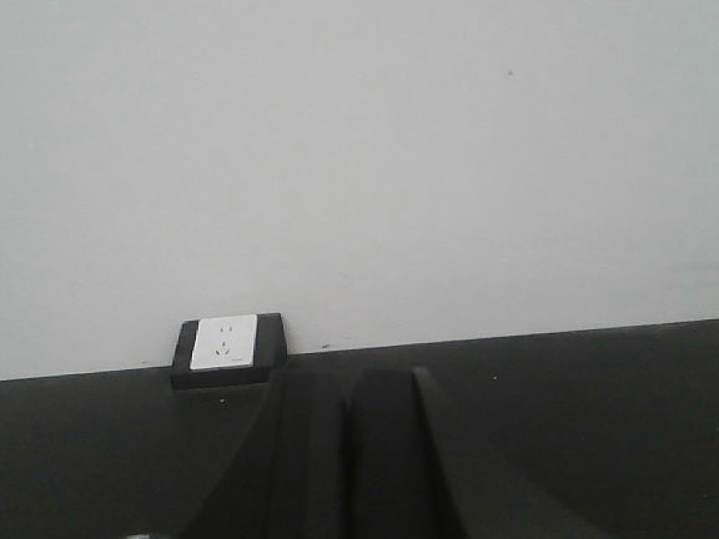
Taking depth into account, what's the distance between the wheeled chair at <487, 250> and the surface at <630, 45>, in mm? I don't see the wheeled chair anywhere in the frame.
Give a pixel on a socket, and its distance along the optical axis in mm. <226, 343>, 855 millimeters
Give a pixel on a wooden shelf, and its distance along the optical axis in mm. This photo doesn't show any wooden shelf.
